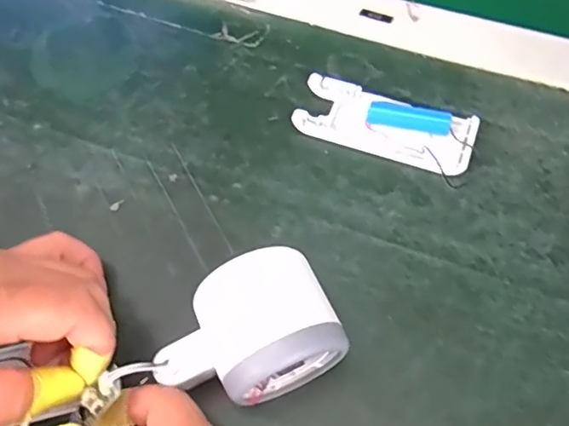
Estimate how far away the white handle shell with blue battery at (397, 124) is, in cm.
33.3
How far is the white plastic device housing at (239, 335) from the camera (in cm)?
25.1
